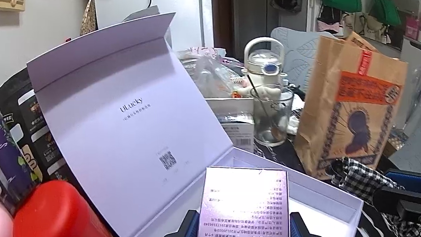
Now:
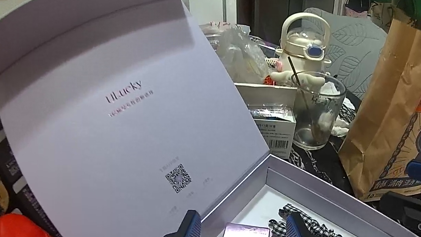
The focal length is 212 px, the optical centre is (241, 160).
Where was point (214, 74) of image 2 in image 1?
[190, 92]
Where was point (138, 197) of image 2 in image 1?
[141, 171]
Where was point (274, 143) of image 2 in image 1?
[239, 141]
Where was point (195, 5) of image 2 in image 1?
[176, 32]
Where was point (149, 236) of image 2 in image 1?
[148, 198]
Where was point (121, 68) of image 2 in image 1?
[129, 89]
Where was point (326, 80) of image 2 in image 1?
[282, 90]
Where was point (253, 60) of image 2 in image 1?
[222, 80]
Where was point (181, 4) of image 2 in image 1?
[165, 43]
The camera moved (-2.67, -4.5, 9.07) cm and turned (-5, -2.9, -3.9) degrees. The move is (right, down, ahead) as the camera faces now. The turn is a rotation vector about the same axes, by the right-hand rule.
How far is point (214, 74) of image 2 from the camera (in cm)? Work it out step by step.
Same point in image 1: (190, 92)
Lens distortion: too large to triangulate
Depth: about 20.9 cm
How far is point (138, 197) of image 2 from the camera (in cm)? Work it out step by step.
Same point in image 1: (141, 171)
Lens distortion: too large to triangulate
Depth: about 15.4 cm
